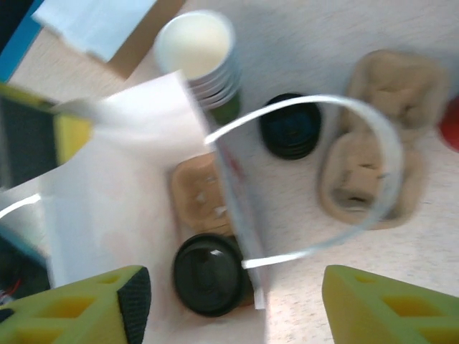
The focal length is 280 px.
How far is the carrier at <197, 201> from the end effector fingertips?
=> 335 millimetres
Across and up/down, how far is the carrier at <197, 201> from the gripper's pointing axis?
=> left: 52 millimetres, down: 151 millimetres
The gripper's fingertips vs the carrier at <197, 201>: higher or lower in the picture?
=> lower
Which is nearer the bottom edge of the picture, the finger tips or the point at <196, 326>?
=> the point at <196, 326>
